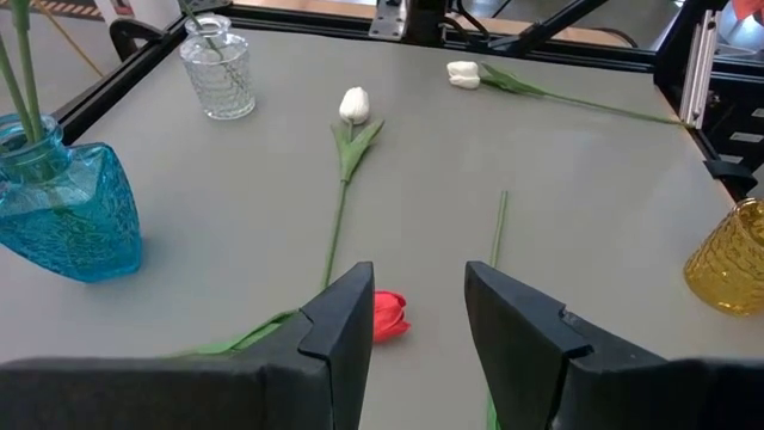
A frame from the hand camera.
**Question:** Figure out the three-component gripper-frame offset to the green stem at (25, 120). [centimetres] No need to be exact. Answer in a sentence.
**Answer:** Along the gripper's own axes, the green stem at (25, 120) is offset from the fingertips by 22 cm left, 3 cm up and 14 cm forward.

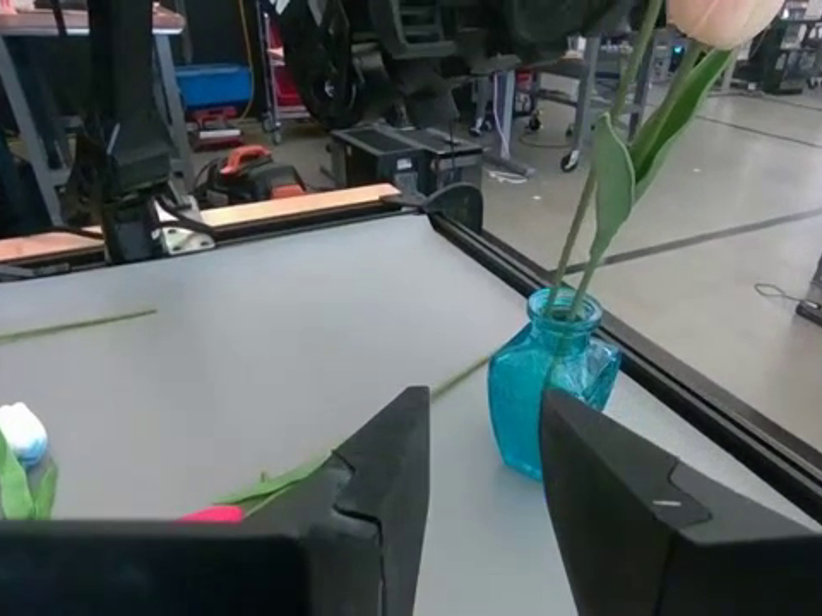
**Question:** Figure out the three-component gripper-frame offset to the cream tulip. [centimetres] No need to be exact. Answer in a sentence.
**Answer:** Along the gripper's own axes, the cream tulip is offset from the fingertips by 7 cm right, 8 cm up and 9 cm forward.

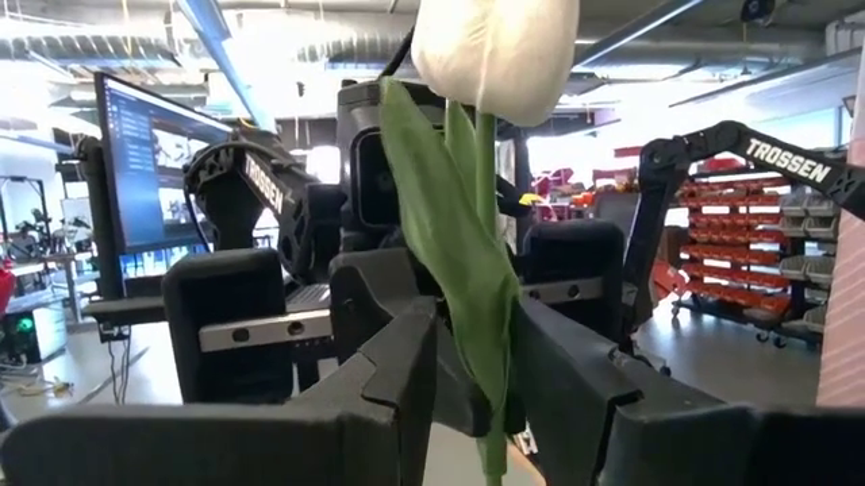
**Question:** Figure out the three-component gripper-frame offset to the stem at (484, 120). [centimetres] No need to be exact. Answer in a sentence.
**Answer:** Along the gripper's own axes, the stem at (484, 120) is offset from the fingertips by 0 cm right, 5 cm up and 1 cm forward.

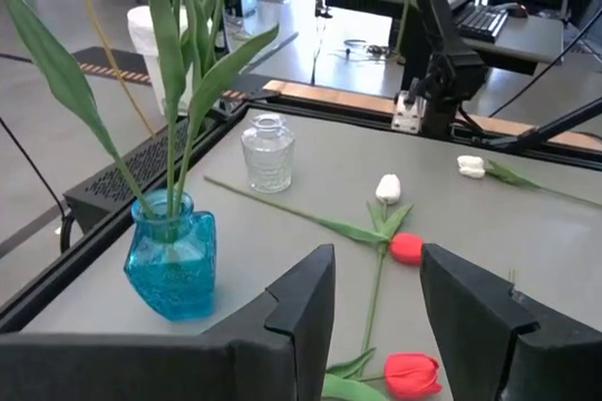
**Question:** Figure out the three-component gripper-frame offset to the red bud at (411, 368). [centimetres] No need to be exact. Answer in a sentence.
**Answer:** Along the gripper's own axes, the red bud at (411, 368) is offset from the fingertips by 4 cm right, 18 cm down and 14 cm forward.

